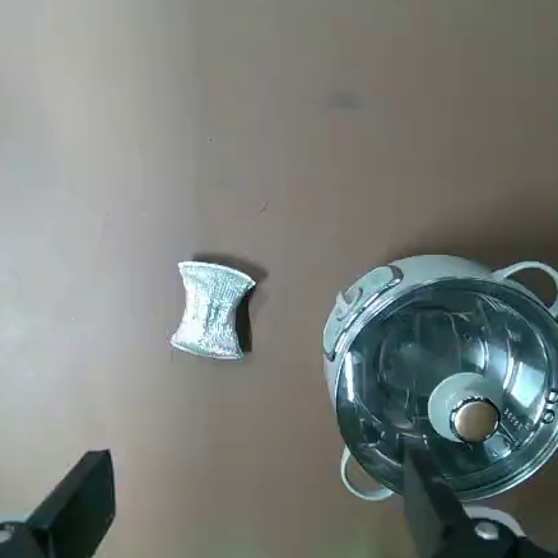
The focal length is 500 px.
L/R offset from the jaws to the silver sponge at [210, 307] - left: 8.9 centimeters
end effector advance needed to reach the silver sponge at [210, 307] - 43.7 centimeters
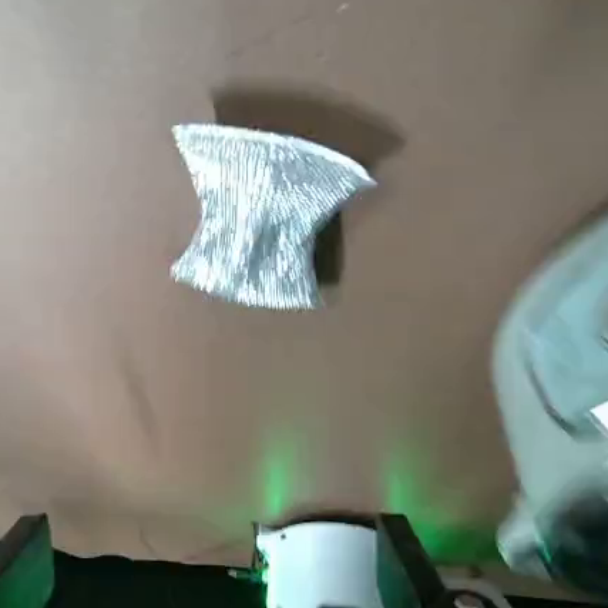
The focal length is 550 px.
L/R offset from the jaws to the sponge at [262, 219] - right: 1.5 centimeters
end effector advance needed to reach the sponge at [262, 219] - 13.1 centimeters
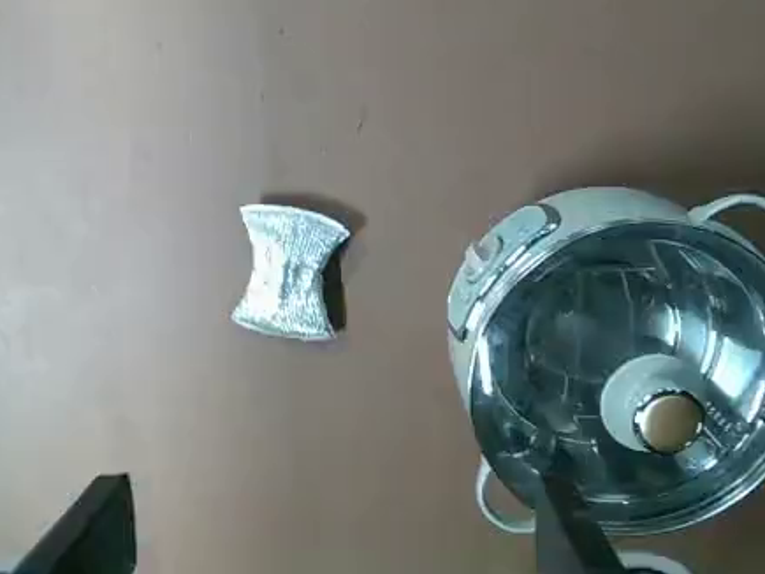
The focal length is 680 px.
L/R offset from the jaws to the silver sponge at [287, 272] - left: 7.1 centimeters
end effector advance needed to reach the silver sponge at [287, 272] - 42.9 centimeters
